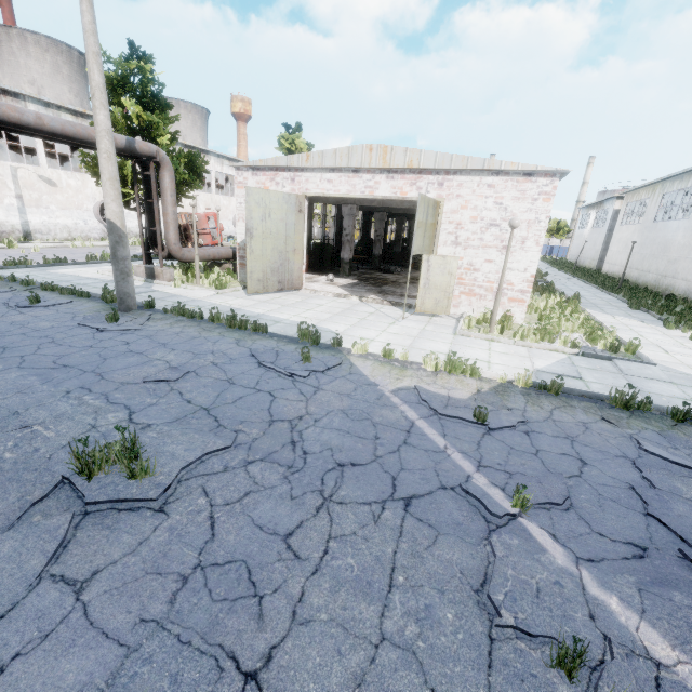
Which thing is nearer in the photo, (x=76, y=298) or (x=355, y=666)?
(x=355, y=666)

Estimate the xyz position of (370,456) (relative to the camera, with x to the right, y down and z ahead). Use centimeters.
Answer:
(33, 148, 462)

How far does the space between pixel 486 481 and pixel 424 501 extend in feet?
3.10

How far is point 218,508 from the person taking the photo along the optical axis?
3.62 meters

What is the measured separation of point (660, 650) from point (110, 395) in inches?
279

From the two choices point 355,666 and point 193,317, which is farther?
point 193,317

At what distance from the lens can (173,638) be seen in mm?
2484

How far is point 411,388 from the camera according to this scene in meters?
6.72

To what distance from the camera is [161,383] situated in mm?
6176

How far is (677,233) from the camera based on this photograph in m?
23.1

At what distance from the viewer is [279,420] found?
532 centimetres

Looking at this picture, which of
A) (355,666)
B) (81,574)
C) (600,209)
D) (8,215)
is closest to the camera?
(355,666)

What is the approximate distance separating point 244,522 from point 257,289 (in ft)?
37.2

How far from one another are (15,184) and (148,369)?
2936 centimetres

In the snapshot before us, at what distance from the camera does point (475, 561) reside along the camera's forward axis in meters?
3.25

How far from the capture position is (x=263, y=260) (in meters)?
13.6

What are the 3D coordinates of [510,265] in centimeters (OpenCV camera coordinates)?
(579, -283, 1216)

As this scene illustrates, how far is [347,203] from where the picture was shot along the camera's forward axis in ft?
63.3

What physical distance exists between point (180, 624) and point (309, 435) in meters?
2.64

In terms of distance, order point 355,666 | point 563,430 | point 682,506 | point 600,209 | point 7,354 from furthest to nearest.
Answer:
1. point 600,209
2. point 7,354
3. point 563,430
4. point 682,506
5. point 355,666

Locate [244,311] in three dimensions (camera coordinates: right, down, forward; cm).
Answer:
(-331, -111, 1132)

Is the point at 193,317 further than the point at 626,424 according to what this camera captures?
Yes

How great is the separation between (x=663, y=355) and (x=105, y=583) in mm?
13544
